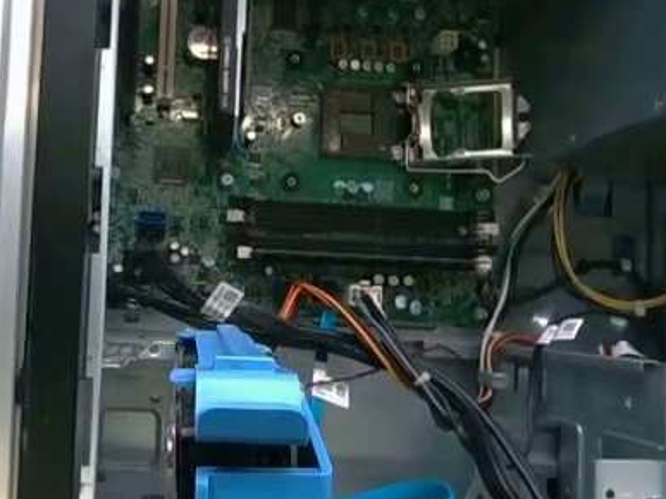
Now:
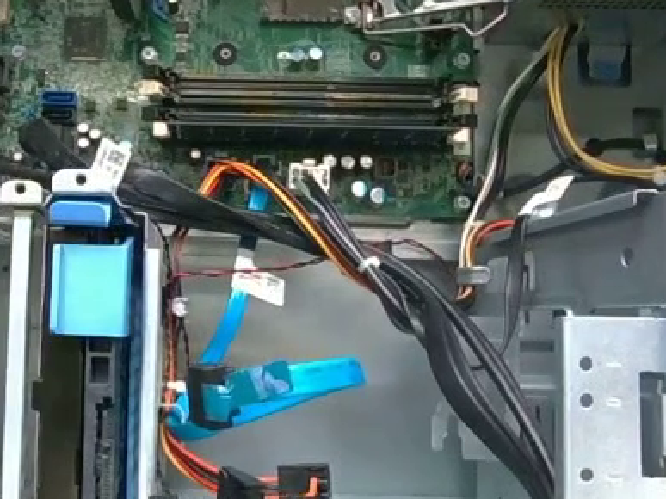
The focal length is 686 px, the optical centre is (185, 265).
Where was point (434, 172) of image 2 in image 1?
[459, 287]
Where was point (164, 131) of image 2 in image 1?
[247, 254]
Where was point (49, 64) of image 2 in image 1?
[140, 184]
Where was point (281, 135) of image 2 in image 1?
[341, 260]
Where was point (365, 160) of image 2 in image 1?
[408, 279]
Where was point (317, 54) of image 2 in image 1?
[368, 187]
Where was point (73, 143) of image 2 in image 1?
[163, 257]
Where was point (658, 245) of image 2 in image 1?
[656, 402]
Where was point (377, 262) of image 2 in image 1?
[428, 377]
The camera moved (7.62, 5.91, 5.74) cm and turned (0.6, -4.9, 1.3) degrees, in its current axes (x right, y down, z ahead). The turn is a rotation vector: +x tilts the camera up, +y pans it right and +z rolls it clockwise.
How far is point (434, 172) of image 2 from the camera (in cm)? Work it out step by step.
Same point in image 1: (459, 287)
Lens distortion: small
Without the rotation = (459, 287) rotated by (-0.6, 4.9, -1.3) degrees = (530, 288)
Parallax in y = 288 - 172 = 116 px
Pixels from centre = 288 - 265 = 23 px
Depth = (focal length * move down - pixels from centre * move ahead) / parallax = (686 * 5.91 - 23 * 5.74) / 116 = (4054.26 - 132.02) / 116 = 3922.24 / 116 = 33.8 cm
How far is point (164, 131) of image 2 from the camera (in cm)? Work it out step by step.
Same point in image 1: (247, 254)
Lens distortion: small
Without the rotation = (247, 254) rotated by (-0.6, 4.9, -1.3) degrees = (307, 259)
Parallax in x = 307 - 164 = 143 px
Pixels from centre = 307 - 185 = 122 px
Depth = (focal length * move right - pixels from centre * move ahead) / parallax = (686 * 7.62 - 122 * 5.74) / 143 = (5227.32 - 700.28) / 143 = 4527.04 / 143 = 31.7 cm
